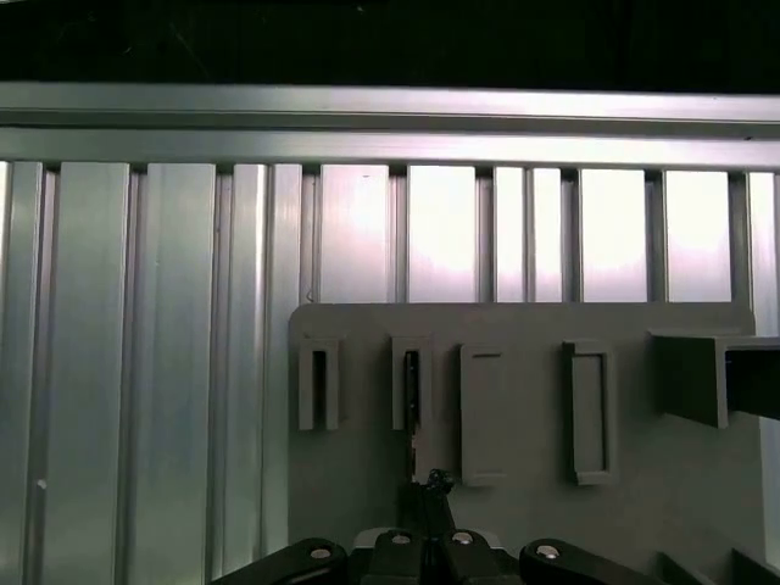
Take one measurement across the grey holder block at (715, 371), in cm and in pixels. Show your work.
True size ≈ 3.3 cm
Endpoints: (714, 425), (717, 335)
Size in pixels = √((717 − 714)² + (425 − 335)²) = 90 px
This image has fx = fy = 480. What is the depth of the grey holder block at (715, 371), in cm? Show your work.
Depth = focal length × true size / size in pixels = 480 × 3.3 / 90 = 17.6 cm
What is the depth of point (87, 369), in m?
0.211
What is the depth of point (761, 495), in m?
0.210
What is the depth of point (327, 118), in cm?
22.1
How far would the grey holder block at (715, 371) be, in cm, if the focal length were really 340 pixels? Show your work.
Depth = focal length × true size / size in pixels = 340 × 3.3 / 90 = 12.5 cm
